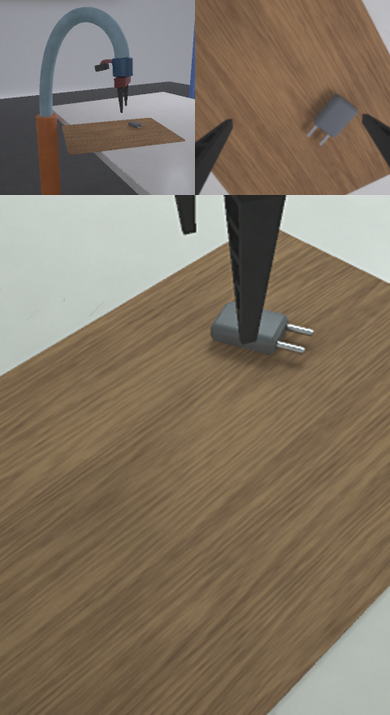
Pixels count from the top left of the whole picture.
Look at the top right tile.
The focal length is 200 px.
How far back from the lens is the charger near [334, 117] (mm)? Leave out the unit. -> 235
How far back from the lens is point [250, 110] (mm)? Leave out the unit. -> 249
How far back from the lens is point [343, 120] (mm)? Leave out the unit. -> 237
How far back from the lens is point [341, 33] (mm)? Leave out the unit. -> 210
